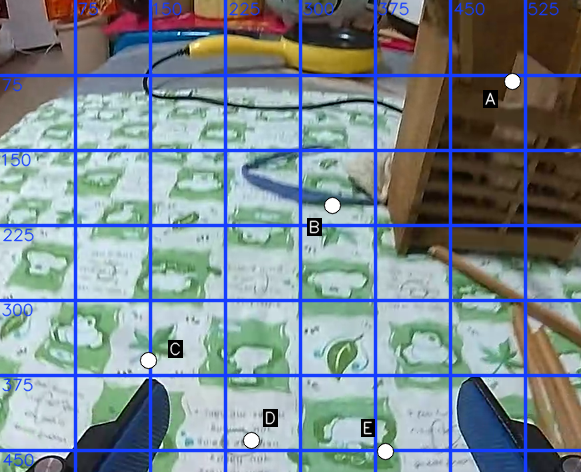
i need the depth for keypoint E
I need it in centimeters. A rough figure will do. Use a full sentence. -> From the viewpoint of this photo, keypoint E is 16 cm away.
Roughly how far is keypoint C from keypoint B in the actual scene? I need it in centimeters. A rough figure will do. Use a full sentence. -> The distance separating keypoint C and keypoint B is roughly 17 cm.
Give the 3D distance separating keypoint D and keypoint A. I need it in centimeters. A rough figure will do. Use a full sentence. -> Going straight from keypoint D to keypoint A covers 26 cm.
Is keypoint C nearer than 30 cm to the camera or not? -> yes
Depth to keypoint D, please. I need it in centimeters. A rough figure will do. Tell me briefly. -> From the lens, keypoint D is about 16 cm away.
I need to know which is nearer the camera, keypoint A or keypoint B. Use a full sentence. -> Between keypoint A and keypoint B, the one closer to the camera is keypoint A.
